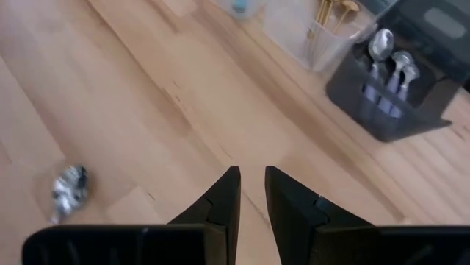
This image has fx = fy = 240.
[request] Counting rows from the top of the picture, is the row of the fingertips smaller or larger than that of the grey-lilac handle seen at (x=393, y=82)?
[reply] Larger
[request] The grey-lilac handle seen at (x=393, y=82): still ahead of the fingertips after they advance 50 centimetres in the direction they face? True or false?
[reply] False
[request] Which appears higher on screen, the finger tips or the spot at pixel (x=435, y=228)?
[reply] The finger tips
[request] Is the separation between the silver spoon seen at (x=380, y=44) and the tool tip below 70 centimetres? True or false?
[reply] True
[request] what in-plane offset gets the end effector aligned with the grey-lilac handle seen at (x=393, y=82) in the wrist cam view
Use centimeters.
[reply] Right: 23.2 centimetres, up: 0.4 centimetres
